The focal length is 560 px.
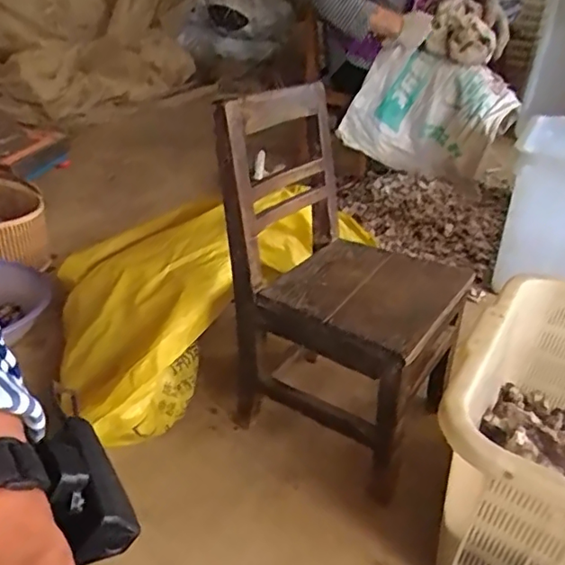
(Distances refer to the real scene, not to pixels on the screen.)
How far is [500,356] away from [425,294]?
0.209 metres

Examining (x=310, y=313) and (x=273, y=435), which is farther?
(x=273, y=435)

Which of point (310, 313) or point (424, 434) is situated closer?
point (310, 313)

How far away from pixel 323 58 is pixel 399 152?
1.355 ft

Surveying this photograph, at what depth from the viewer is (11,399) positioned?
268mm

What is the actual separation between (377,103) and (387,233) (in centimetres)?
42.5

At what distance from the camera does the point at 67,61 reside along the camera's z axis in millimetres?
2345

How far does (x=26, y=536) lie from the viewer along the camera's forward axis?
0.227 meters

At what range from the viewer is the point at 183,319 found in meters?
0.847

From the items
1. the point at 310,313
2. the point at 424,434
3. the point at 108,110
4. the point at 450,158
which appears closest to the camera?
the point at 310,313

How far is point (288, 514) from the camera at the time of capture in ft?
2.452

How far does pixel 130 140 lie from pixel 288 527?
1700 mm

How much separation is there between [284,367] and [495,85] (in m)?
1.008

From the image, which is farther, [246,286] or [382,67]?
[382,67]

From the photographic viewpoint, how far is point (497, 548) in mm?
619

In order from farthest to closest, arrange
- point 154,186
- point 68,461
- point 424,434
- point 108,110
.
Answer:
point 108,110, point 154,186, point 424,434, point 68,461

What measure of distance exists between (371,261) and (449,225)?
30.06 inches

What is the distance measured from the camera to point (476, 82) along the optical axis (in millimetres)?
1536

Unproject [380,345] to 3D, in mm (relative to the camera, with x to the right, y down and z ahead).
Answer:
(118, 76, 682)

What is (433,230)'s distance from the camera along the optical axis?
4.919ft

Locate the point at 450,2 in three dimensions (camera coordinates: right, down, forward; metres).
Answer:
(0.422, -0.704, 1.417)

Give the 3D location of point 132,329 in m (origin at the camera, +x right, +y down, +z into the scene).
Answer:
(-0.229, 0.072, 0.863)

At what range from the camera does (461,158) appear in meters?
1.539
